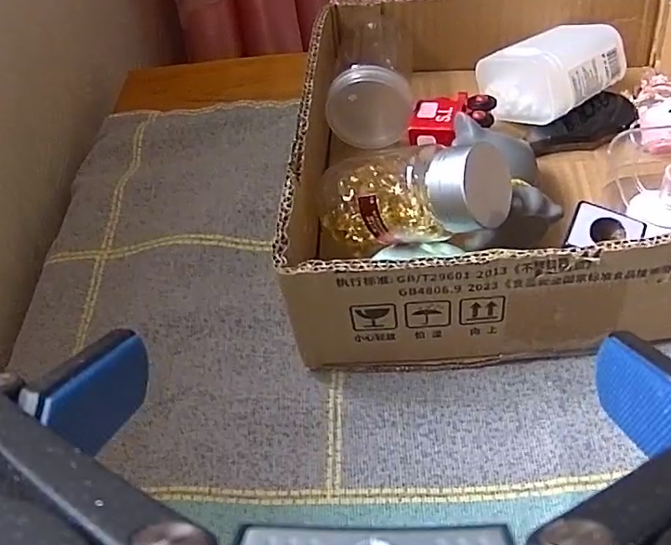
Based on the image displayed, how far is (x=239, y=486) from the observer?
308 millimetres

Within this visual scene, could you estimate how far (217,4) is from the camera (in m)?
0.64

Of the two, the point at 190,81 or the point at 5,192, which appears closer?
the point at 5,192

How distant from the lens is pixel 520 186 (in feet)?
1.08

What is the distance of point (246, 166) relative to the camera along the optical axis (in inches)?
17.57

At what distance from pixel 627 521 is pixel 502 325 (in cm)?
25.0

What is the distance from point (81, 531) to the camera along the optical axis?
0.222ft

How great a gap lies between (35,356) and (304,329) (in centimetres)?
16.5

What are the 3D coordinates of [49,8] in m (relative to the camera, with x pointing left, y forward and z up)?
(0.211, 0.446, 0.184)

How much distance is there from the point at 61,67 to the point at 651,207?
40.9cm

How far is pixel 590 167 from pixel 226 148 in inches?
9.41

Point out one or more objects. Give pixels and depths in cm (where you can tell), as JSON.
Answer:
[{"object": "cushion", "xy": [176, 219], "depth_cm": 42.0}, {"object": "silver lid", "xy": [475, 187], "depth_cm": 29.5}, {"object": "low cardboard box", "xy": [528, 302], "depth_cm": 29.7}, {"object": "clear jar", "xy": [367, 93]}, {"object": "red toy", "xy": [440, 121], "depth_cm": 39.1}, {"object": "white plastic bottle", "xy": [553, 83], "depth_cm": 38.8}]

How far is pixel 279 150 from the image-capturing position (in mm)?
452

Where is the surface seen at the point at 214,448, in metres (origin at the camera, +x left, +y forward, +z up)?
(0.058, 0.321, -0.085)

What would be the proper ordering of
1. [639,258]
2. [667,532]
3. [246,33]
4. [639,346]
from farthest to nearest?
[246,33] > [639,258] > [639,346] > [667,532]

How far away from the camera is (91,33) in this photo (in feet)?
1.69

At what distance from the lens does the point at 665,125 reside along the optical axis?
36.9 cm
